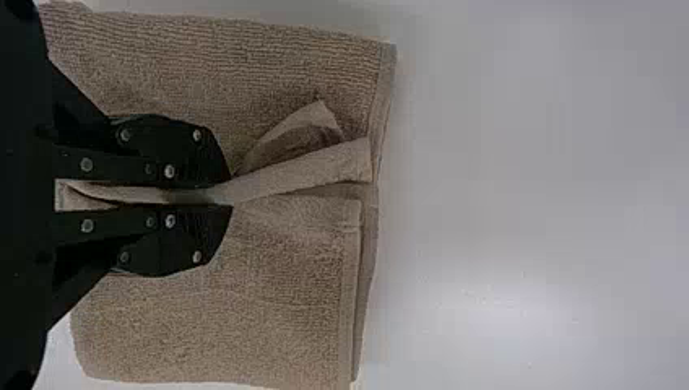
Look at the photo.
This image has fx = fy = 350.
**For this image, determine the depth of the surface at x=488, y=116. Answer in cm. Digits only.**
21.8

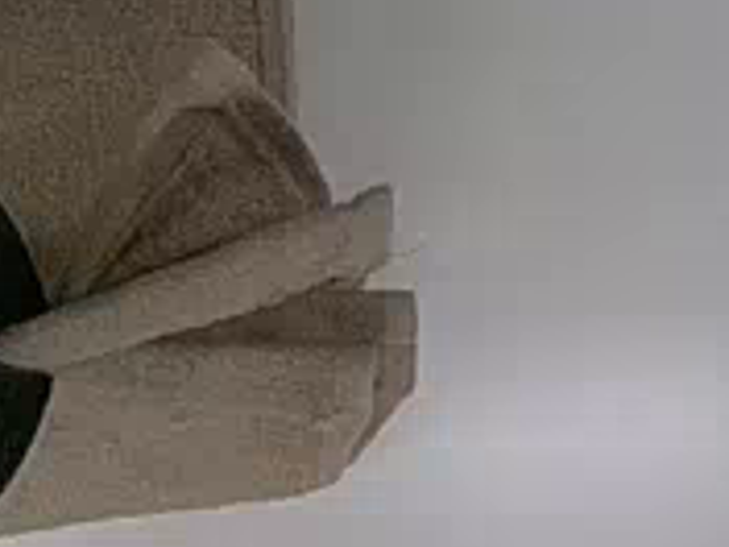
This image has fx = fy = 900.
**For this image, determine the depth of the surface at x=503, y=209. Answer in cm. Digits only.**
34.9

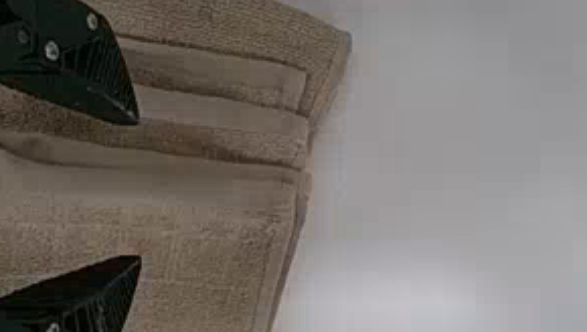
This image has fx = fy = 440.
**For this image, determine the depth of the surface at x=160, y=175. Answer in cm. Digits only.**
21.9

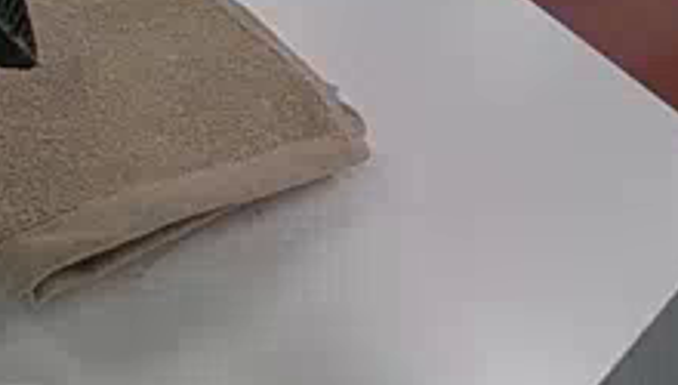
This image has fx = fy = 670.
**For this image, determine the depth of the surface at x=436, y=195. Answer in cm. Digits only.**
30.6

